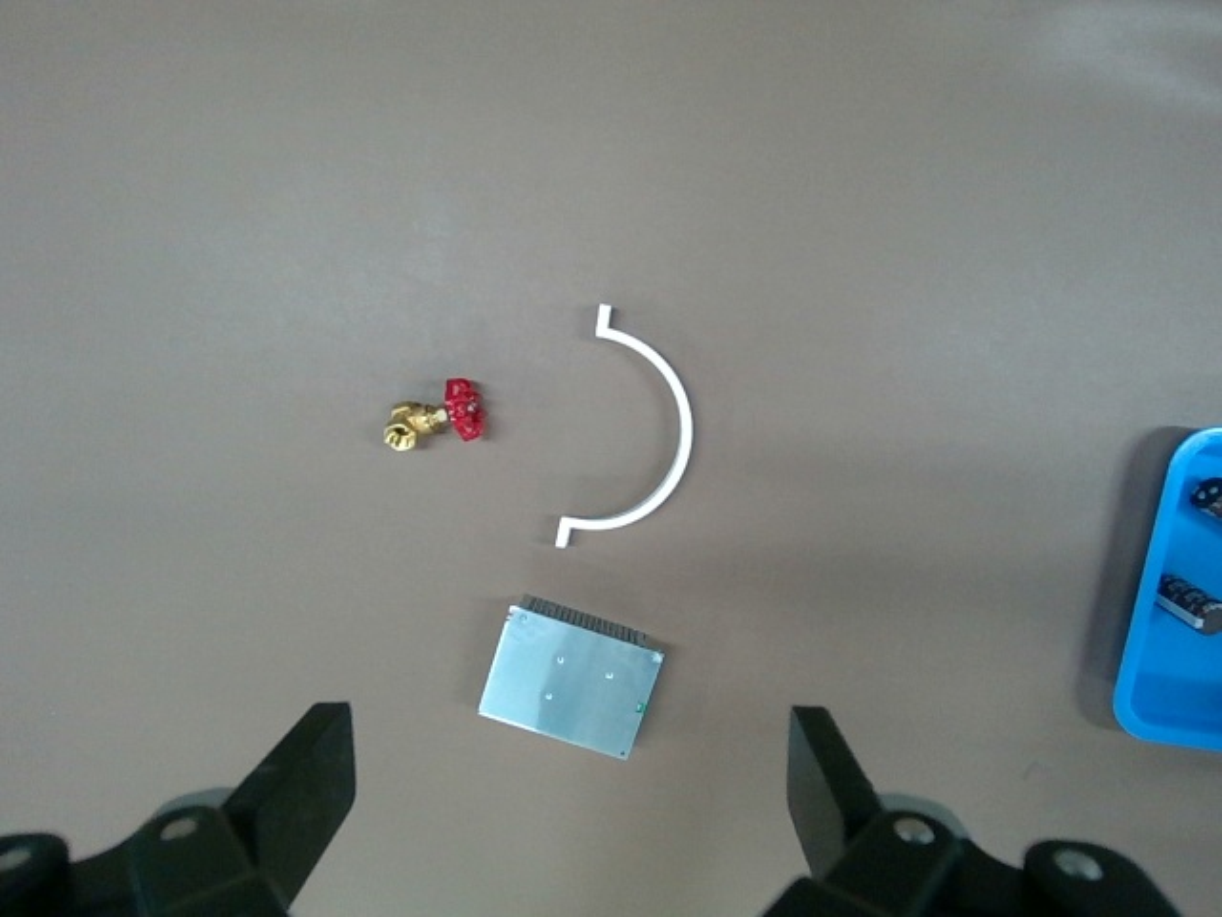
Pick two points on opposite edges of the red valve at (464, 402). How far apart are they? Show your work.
Actual size ≈ 4.8 cm
Edge pixels: (464, 379), (464, 440)
Size in the image = 440 - 379 = 61 px
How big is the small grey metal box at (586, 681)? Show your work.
Actual size ≈ 12.9 cm
Edge pixels: (497, 651), (648, 702)
Size in the image = √((648 - 497)² + (702 - 651)²) = 159 px
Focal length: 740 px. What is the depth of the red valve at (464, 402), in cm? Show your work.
Distance from the camera = focal length · actual size / size in the image = 740 · 4.8 / 61 = 58.2 cm
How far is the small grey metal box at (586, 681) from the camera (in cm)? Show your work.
Distance from the camera = focal length · actual size / size in the image = 740 · 12.9 / 159 = 60.0 cm
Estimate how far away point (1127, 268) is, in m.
0.588
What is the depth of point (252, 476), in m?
0.623
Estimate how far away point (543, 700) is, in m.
0.607
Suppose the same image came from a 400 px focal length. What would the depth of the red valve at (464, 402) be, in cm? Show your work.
Distance from the camera = focal length · actual size / size in the image = 400 · 4.8 / 61 = 31.5 cm
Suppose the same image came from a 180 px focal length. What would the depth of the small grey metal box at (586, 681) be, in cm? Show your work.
Distance from the camera = focal length · actual size / size in the image = 180 · 12.9 / 159 = 14.6 cm
